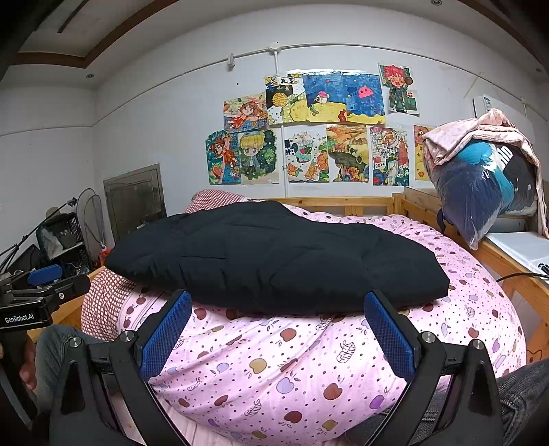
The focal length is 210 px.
For this image, determine the depth of the spot at pixel (329,187). (Unit: feet) Use a full sentence.
The camera sees the spot at pixel (329,187) at a depth of 4.1 ft.
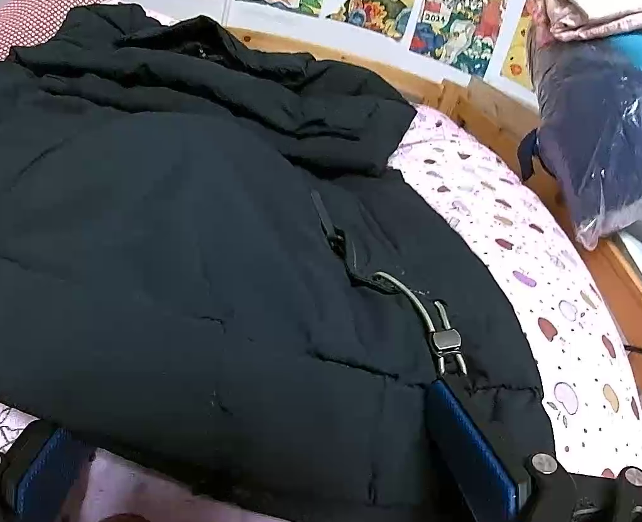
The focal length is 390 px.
For this image, determine the depth of the spot at pixel (138,23). (Unit: feet) Use a full sentence.
The camera sees the spot at pixel (138,23) at a depth of 1.4 ft.
